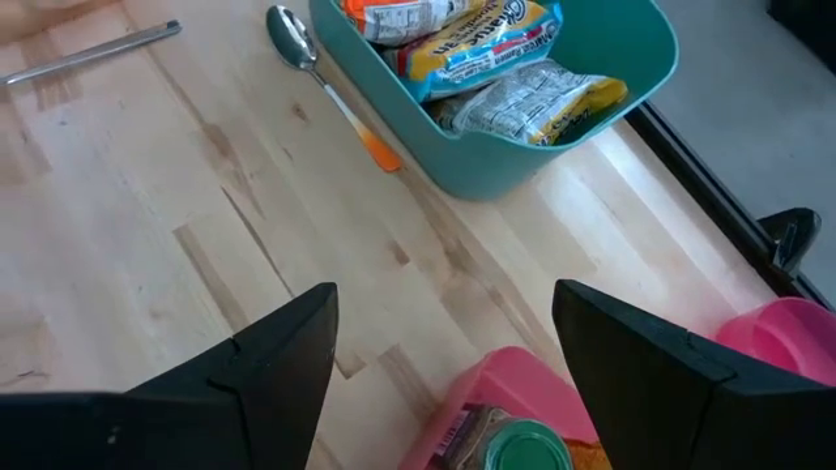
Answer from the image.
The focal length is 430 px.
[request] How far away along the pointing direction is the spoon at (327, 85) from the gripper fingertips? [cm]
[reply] 28.7 cm
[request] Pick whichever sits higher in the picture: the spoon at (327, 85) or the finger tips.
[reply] The spoon at (327, 85)
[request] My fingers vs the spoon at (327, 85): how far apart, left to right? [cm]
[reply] Left by 8.7 cm
